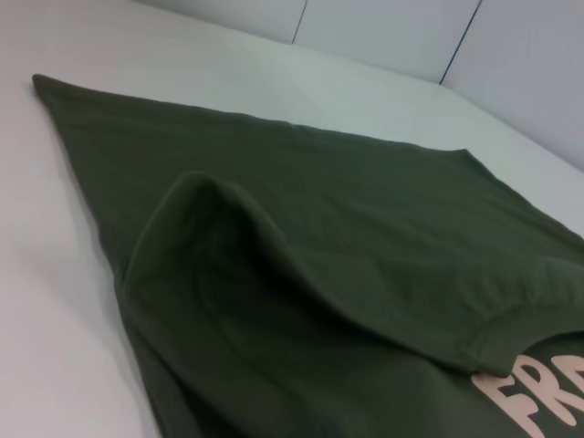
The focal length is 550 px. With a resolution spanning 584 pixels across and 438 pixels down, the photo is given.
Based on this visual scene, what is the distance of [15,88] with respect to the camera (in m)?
0.43

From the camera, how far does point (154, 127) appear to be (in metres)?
0.46

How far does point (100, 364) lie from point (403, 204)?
342mm

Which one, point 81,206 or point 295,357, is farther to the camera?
point 81,206

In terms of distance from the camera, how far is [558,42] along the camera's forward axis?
3.285 feet

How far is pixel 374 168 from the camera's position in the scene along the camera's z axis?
56.7 cm

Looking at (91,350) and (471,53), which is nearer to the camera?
(91,350)

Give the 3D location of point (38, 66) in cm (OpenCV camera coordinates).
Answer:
(-21.6, -13.7, 49.0)

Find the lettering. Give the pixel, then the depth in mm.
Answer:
[547,402], 314 mm

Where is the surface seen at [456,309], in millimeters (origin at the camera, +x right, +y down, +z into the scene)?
(113, 58, 369)

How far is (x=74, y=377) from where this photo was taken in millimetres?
220

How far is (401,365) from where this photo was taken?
285 mm

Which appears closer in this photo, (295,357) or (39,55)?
(295,357)

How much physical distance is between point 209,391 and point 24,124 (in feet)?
0.84

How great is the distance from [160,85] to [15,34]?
0.471 ft

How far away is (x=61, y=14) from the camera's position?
0.65 metres

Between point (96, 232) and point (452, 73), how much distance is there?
1.04 metres

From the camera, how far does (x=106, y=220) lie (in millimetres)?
318

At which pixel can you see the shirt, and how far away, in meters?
(347, 237), 0.409 meters
